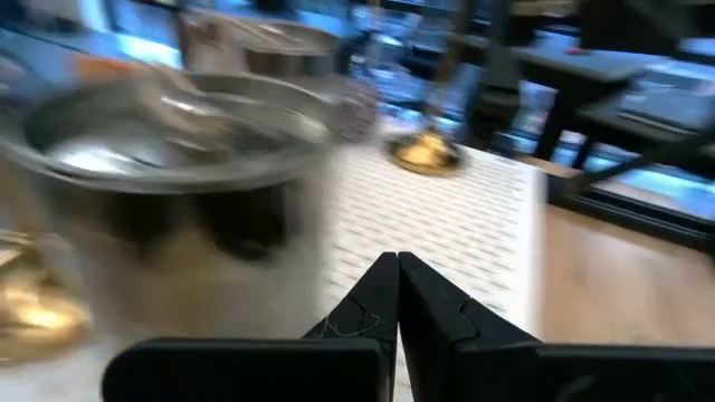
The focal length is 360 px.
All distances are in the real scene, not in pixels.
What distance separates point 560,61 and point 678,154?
461 millimetres

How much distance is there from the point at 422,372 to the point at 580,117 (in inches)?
37.45

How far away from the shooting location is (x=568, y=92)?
33.33 inches

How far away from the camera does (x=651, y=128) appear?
0.766m

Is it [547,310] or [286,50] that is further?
[547,310]

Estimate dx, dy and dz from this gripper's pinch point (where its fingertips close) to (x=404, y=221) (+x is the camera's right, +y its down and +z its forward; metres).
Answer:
(0.017, -0.009, 0.111)

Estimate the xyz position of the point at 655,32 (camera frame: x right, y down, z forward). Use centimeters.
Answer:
(21.8, -12.7, 26.5)

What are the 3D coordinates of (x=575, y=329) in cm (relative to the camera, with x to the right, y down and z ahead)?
(22.0, 12.8, 36.6)

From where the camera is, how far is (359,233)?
0.675ft

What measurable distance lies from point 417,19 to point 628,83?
246.7 centimetres

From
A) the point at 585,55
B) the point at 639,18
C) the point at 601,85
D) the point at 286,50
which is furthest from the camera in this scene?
the point at 585,55

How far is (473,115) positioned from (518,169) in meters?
0.296

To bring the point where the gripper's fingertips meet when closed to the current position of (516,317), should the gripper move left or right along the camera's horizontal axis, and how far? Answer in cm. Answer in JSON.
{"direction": "right", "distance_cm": 6.3}

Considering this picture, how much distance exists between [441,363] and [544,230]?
0.512 m

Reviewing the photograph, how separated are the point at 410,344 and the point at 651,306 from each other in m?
0.464

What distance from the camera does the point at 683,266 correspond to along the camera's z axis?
1.590 ft

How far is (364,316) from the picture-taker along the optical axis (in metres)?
0.066

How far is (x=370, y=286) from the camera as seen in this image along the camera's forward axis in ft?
0.265

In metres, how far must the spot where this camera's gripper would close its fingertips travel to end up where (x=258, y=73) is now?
0.115

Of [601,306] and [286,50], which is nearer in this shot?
[286,50]

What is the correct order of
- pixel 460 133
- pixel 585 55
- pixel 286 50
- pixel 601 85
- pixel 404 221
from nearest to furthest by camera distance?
pixel 286 50
pixel 404 221
pixel 460 133
pixel 601 85
pixel 585 55

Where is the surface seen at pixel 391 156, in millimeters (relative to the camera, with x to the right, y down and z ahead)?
(24, -38, 285)

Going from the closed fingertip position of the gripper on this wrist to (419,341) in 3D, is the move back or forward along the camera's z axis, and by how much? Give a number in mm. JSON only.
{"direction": "back", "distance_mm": 32}

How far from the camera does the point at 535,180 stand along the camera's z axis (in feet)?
0.938

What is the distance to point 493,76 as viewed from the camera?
21.49 inches

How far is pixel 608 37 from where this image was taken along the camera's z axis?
29.4 cm

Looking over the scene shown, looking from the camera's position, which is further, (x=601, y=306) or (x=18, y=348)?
(x=601, y=306)
